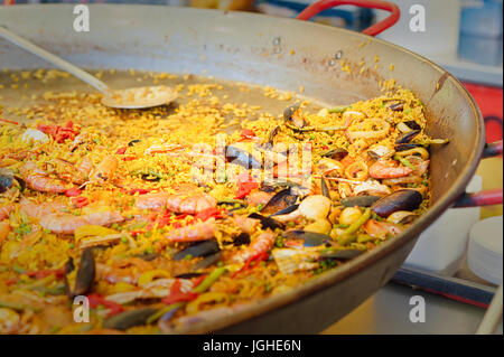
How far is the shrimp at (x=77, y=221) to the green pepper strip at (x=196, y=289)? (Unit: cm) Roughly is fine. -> The distance is about 20 centimetres.
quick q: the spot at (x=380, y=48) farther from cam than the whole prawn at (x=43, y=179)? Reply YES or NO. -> YES.
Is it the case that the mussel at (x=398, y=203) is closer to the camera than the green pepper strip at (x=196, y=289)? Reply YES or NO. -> NO.
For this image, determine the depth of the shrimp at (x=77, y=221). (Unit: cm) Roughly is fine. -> 95 centimetres.
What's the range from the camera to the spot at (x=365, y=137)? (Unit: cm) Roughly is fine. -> 113 centimetres, roughly.
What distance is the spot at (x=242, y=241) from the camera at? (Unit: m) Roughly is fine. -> 0.93 metres from the camera.
